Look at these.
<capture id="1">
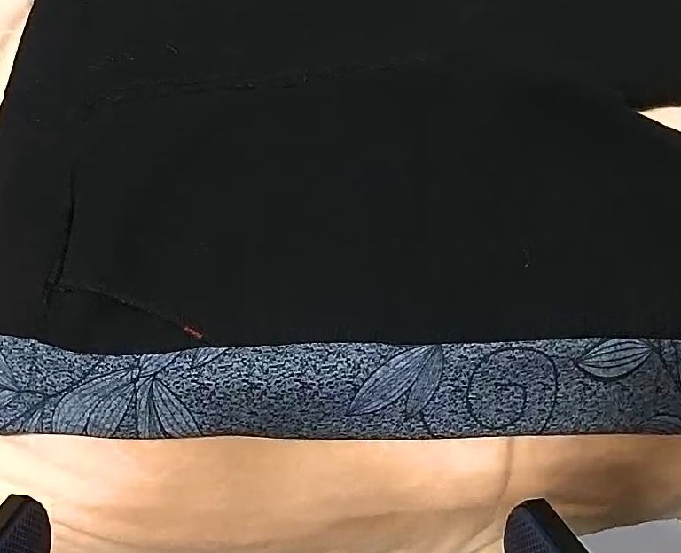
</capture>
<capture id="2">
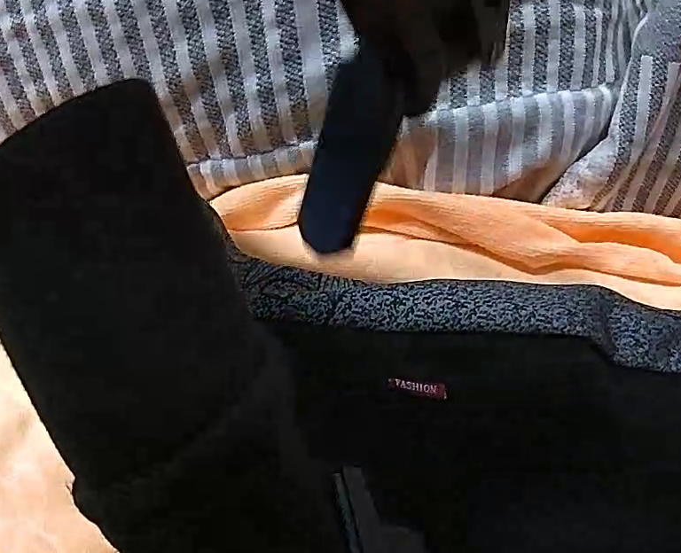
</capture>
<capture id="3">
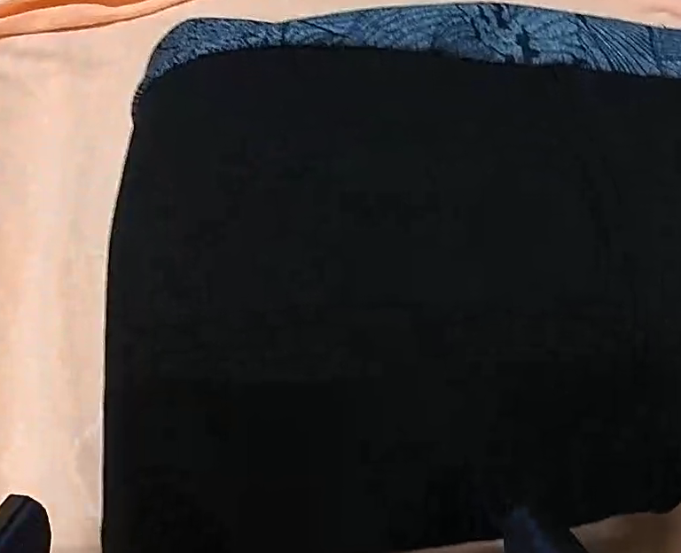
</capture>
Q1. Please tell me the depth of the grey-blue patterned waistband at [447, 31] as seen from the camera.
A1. 7.2 inches

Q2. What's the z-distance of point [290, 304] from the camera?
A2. 5.4 inches

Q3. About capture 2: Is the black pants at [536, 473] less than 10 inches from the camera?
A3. yes

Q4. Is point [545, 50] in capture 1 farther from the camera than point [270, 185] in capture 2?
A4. yes

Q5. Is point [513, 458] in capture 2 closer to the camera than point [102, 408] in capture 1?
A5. yes

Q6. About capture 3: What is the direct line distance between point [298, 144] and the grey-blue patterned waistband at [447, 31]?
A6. 3.1 inches

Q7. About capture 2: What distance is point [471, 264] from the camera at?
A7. 10.1 inches

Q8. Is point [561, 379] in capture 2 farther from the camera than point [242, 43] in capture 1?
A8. no

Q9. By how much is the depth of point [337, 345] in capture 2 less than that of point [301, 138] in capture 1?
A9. 2.1 inches

